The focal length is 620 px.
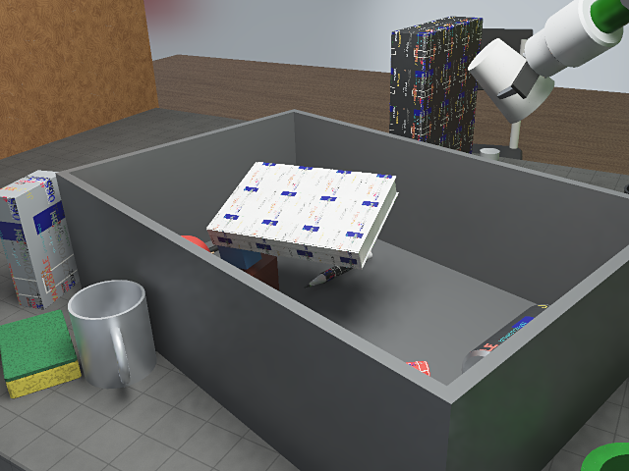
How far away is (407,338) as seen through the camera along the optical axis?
72.5 centimetres

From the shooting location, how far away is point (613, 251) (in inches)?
26.89

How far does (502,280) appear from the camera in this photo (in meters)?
0.807

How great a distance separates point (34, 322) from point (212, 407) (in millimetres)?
257

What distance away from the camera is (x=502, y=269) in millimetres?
801

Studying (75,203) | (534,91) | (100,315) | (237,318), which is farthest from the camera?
(534,91)

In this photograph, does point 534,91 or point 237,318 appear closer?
point 237,318

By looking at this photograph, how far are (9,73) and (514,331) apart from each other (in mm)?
1214

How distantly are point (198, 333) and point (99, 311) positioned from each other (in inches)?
5.91

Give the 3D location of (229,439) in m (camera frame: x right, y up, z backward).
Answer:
(-0.081, -0.194, -0.593)

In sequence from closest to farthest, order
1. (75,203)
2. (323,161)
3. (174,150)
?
1. (75,203)
2. (174,150)
3. (323,161)

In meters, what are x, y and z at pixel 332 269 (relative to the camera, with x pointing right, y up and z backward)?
(0.025, -0.046, -0.847)

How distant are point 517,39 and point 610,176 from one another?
3.209 feet

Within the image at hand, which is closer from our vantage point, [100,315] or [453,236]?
[100,315]

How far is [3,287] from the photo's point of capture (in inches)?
34.14

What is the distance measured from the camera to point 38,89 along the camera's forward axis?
4.652 ft

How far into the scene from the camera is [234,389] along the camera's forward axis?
0.601 m

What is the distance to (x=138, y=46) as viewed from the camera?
1641mm

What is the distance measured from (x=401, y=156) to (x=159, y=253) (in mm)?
388

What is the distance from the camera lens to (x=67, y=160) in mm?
1352

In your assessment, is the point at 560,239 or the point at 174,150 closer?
the point at 560,239

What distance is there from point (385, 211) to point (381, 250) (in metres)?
0.201

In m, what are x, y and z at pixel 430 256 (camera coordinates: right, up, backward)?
(0.166, -0.030, -0.887)
